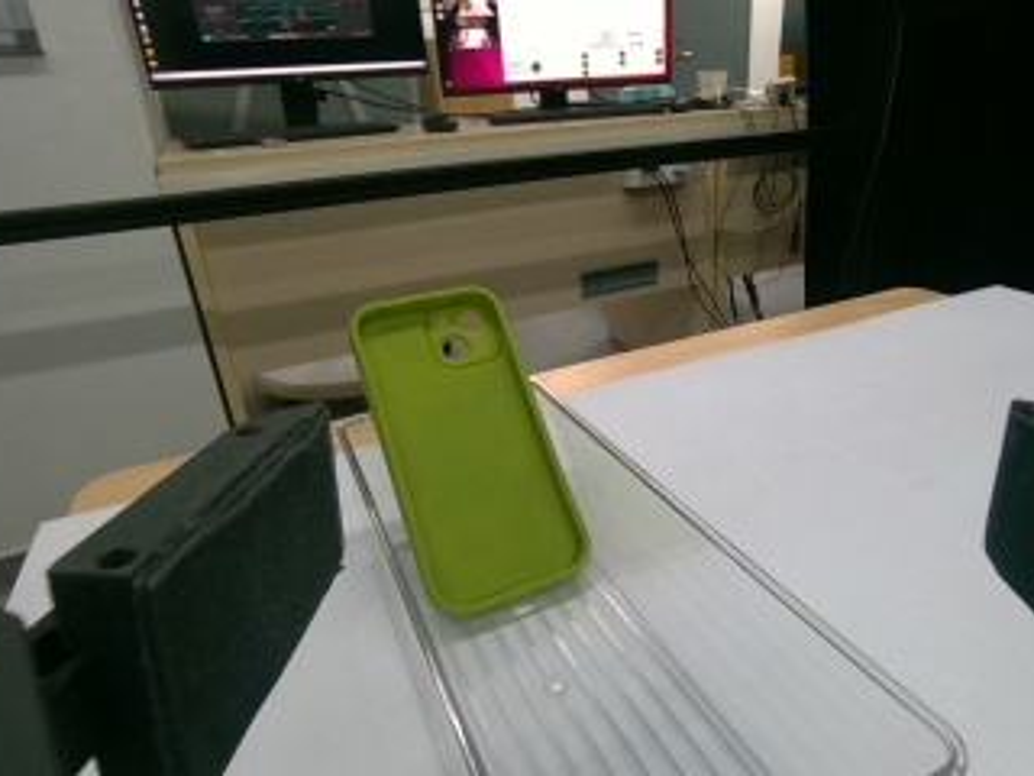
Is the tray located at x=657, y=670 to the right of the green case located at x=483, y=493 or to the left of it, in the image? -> right
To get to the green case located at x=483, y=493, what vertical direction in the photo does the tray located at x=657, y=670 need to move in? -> up
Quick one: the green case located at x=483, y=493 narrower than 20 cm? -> Yes
